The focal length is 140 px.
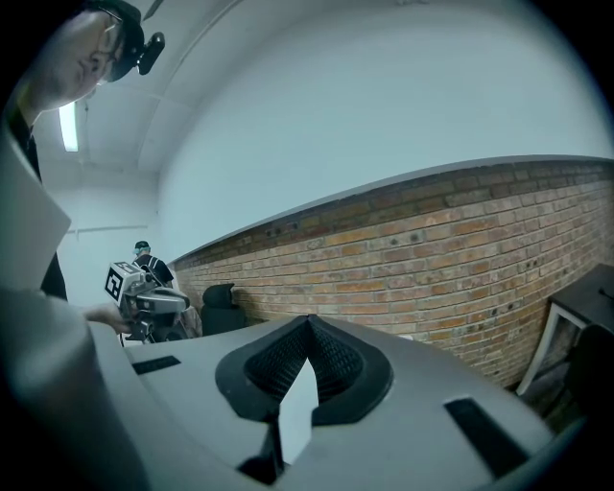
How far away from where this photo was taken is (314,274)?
0.75 metres

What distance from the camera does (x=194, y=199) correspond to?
40.83 inches

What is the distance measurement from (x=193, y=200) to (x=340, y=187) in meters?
1.26

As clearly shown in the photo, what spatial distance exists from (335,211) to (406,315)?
589 mm

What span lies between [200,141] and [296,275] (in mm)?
1434

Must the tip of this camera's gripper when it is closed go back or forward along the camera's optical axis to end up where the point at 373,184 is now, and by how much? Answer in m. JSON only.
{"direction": "forward", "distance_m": 0.371}

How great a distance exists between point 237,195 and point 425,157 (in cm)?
88.1

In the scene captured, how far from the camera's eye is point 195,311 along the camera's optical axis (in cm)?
157.4

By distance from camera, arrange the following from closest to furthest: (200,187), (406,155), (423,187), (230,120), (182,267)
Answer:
(406,155) → (423,187) → (230,120) → (200,187) → (182,267)

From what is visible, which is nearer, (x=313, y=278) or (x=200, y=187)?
(x=313, y=278)

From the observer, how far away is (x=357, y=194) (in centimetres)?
60.7

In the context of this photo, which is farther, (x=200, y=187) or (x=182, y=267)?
(x=182, y=267)

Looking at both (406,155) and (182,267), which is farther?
(182,267)

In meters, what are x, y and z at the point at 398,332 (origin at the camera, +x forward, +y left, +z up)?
(0.570, -0.437, -0.414)

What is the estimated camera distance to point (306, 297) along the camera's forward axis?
2.566ft

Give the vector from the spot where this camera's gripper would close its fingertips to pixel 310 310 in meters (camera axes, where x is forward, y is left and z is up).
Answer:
(0.673, -0.023, -0.309)

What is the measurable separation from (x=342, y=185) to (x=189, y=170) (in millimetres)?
1488

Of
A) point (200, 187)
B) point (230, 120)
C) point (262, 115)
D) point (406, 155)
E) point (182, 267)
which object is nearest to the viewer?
point (406, 155)

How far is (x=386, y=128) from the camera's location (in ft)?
1.29

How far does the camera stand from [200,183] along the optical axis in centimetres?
96.5

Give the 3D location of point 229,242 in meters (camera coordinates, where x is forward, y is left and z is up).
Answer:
(1.056, 0.606, 0.031)

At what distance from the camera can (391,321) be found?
0.58m

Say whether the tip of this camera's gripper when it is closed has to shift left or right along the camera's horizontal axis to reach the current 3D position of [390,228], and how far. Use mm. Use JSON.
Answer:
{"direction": "right", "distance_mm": 358}

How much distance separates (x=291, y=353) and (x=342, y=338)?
3.4 centimetres

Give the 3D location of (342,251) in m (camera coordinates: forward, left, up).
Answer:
(0.666, -0.166, -0.026)

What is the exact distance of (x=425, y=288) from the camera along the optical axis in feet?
1.67

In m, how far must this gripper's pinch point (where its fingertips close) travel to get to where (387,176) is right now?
0.51
